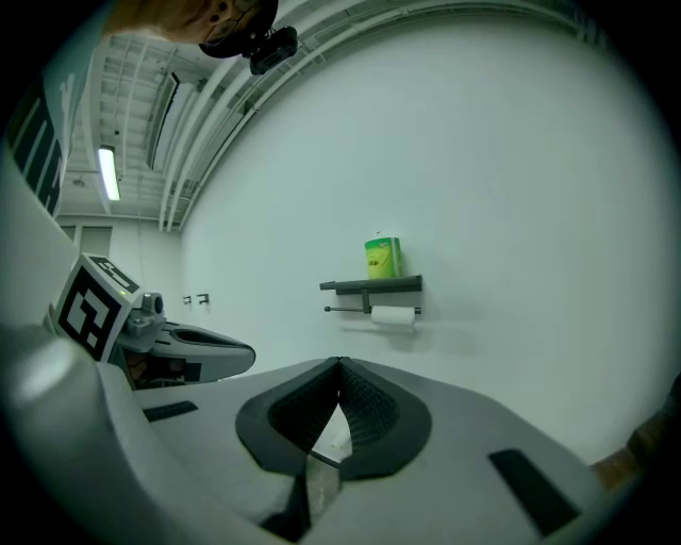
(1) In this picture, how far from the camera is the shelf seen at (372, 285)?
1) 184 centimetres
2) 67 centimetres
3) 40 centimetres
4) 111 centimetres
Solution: 3
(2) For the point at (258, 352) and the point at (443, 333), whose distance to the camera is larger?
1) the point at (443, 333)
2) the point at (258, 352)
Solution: 2
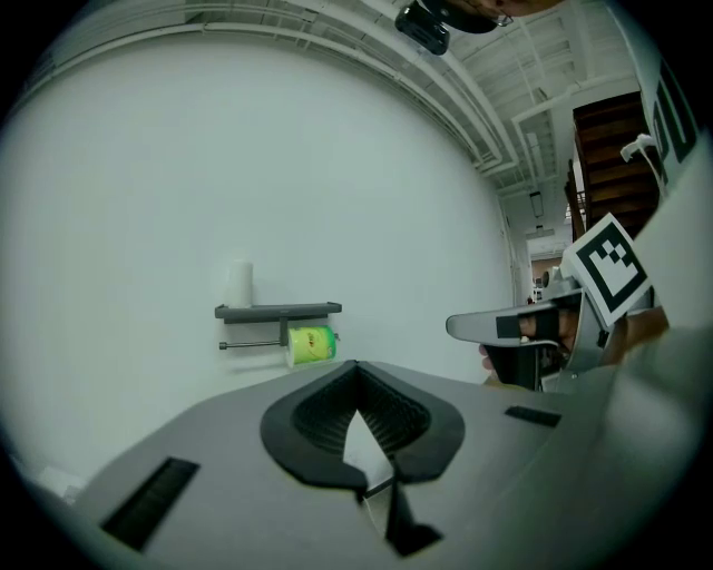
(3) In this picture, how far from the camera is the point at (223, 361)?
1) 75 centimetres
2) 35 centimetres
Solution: 2
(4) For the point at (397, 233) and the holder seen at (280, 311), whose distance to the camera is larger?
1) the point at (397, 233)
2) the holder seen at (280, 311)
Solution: 1
